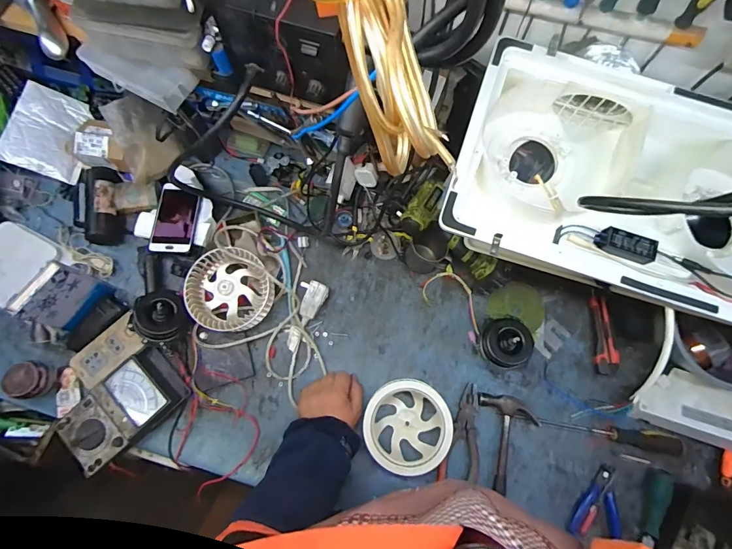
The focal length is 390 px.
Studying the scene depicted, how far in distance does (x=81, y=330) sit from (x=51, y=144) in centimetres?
41.7

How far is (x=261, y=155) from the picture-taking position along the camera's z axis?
0.855 metres

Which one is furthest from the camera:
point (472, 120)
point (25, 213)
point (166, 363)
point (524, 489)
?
point (25, 213)

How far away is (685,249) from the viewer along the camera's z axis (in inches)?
21.17

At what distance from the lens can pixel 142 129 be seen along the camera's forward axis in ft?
2.535

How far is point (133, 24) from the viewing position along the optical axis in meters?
0.487

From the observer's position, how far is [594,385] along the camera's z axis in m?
0.713

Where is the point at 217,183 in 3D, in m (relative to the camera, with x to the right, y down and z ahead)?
(-0.314, -0.192, 0.833)

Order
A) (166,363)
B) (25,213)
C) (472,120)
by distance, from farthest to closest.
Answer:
(25,213)
(166,363)
(472,120)

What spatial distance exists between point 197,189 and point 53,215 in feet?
1.107

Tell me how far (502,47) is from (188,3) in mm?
411

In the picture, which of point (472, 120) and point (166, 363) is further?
point (166, 363)

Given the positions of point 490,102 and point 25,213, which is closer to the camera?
point 490,102

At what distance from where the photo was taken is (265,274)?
70.3 cm

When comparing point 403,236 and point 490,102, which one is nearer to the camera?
point 490,102

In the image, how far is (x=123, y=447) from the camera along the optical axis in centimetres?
64.6

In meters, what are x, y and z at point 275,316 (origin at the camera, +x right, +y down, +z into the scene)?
(-0.174, 0.081, 0.754)

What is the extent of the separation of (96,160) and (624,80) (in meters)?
0.956

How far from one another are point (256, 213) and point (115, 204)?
0.279 metres

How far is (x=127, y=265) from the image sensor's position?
795mm

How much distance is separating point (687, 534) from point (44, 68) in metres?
1.577

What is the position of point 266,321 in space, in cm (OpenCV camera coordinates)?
(-18.9, 9.0, 74.5)

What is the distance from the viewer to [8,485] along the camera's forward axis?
40.03 inches
